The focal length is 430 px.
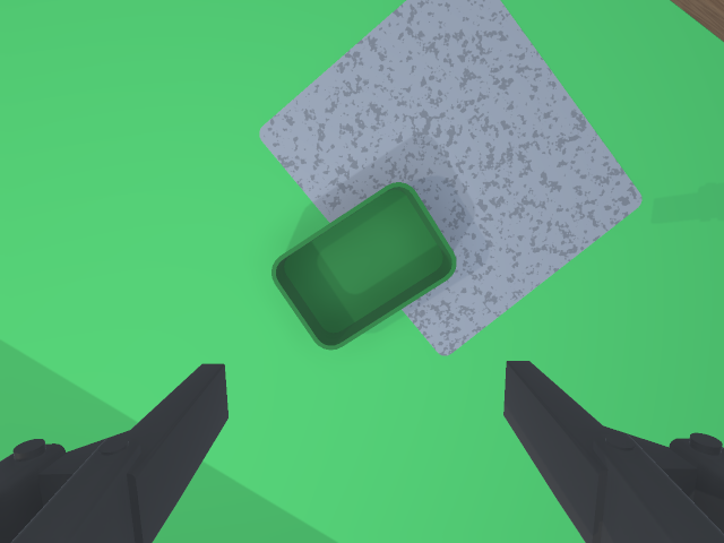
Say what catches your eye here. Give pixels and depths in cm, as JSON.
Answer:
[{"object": "tray", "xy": [364, 266], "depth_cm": 42.3}]

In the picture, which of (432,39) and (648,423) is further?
(648,423)

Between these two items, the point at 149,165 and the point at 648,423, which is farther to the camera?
the point at 648,423

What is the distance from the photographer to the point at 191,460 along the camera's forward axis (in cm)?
9.7

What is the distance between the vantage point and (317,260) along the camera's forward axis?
0.422 metres

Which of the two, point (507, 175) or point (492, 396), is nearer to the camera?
point (507, 175)

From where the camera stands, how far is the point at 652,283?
0.431 m

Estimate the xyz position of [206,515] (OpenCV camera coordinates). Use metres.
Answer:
(-0.167, 0.262, 0.461)

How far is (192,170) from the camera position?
1.355ft

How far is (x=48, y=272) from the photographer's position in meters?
0.425

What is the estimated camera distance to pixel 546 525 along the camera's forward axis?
46.5 centimetres

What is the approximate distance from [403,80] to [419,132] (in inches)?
1.96

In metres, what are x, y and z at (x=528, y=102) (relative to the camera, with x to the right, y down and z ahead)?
(0.158, -0.160, 0.406)

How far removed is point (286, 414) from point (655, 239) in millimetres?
412

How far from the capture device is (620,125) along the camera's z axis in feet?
1.345

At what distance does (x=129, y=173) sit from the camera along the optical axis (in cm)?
41.3

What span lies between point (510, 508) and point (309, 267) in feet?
1.109

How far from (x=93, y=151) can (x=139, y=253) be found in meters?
0.106
